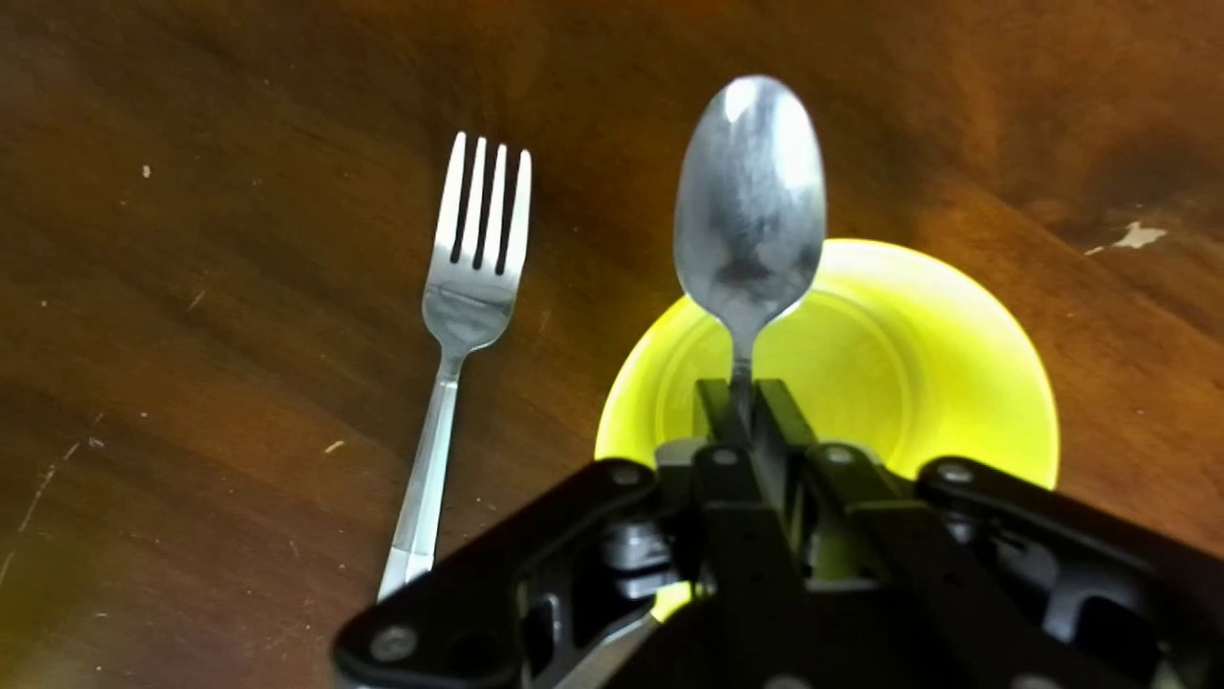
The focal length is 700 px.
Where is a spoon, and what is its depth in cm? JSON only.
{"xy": [751, 206], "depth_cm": 15.1}
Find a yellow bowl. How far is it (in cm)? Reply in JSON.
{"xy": [976, 384], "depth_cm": 20.3}
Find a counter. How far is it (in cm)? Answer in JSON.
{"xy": [239, 430], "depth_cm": 22.7}
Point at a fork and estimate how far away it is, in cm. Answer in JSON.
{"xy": [469, 311], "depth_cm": 21.7}
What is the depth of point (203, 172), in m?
0.209
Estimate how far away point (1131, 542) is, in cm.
10.2
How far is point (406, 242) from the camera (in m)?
0.215
